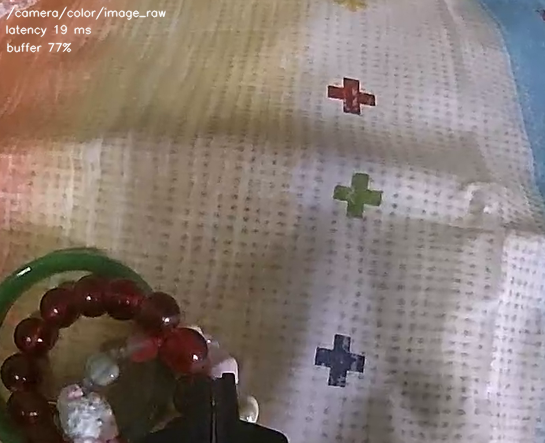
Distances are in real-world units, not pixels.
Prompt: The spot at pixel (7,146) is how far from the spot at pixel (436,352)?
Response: 16.9 centimeters

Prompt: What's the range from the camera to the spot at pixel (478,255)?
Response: 15.5 centimeters

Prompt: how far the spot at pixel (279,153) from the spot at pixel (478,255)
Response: 7.6 centimeters

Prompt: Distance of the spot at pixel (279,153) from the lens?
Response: 16.4 centimeters

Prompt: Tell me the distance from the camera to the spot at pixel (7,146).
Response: 16.2 centimeters

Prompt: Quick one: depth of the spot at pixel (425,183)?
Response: 16.4 centimeters

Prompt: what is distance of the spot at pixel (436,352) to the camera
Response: 14.5 centimeters

